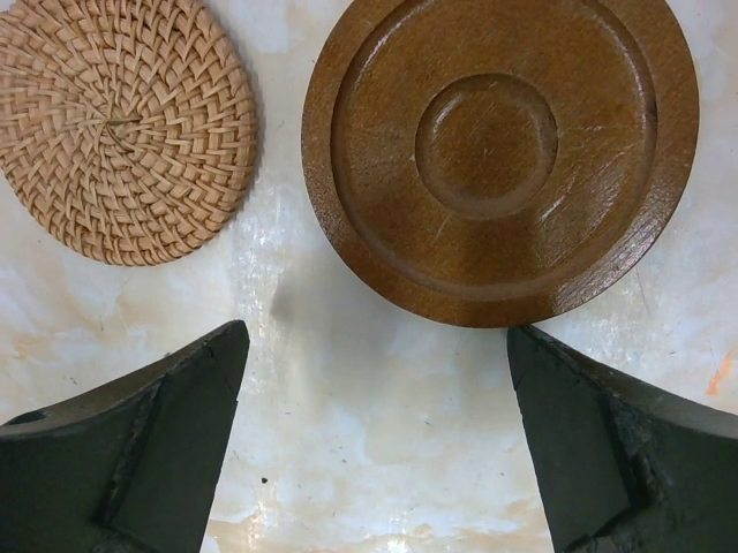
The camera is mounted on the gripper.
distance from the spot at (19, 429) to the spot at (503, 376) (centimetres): 13.2
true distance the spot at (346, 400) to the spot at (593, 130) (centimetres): 12.0
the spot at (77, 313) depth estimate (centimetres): 17.8
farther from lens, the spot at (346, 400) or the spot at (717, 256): spot at (346, 400)
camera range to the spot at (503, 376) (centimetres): 15.5
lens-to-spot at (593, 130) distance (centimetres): 12.3
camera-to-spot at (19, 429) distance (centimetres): 6.6
